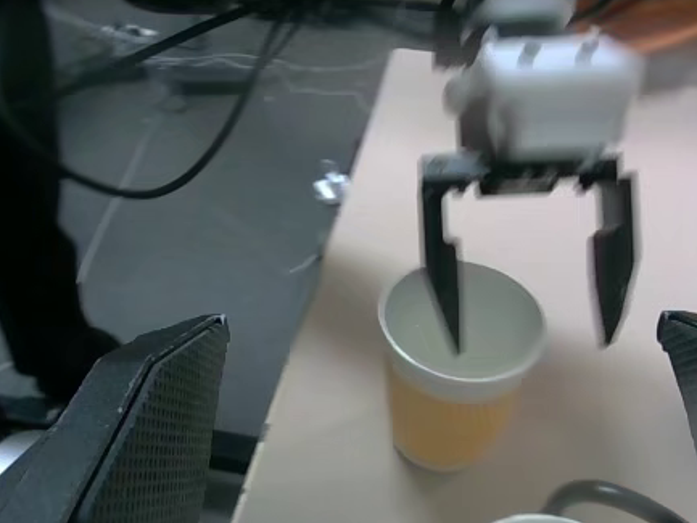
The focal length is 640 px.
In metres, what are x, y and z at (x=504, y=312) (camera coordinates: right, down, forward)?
(0.071, 0.023, 0.287)

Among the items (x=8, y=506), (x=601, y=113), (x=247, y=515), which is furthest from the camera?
(x=247, y=515)

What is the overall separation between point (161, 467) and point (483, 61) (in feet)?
0.659

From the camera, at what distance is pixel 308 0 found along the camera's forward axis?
0.331 meters

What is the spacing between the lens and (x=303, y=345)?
1.194 feet

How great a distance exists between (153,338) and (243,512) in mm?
228

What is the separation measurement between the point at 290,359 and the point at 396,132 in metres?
0.249

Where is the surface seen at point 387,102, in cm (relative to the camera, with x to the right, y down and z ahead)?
(3.5, -14.1, 57.2)

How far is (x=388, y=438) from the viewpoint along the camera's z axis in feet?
1.035

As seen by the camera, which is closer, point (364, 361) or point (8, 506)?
point (8, 506)

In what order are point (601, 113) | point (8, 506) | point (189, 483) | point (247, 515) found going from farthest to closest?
point (247, 515) > point (601, 113) > point (189, 483) > point (8, 506)

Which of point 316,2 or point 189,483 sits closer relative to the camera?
point 189,483

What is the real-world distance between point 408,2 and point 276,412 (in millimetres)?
210

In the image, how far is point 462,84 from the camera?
25.9 cm

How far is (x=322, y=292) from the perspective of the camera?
398mm

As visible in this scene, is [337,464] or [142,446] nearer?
[142,446]

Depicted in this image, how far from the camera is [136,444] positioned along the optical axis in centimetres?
6.8

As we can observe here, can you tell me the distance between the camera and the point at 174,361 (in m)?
0.080

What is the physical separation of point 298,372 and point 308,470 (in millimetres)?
60

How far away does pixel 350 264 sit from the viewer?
414 mm

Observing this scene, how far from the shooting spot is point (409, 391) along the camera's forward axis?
267mm

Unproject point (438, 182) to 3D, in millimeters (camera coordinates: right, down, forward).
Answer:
(37, -32, 259)

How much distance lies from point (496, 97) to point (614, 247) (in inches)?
3.38
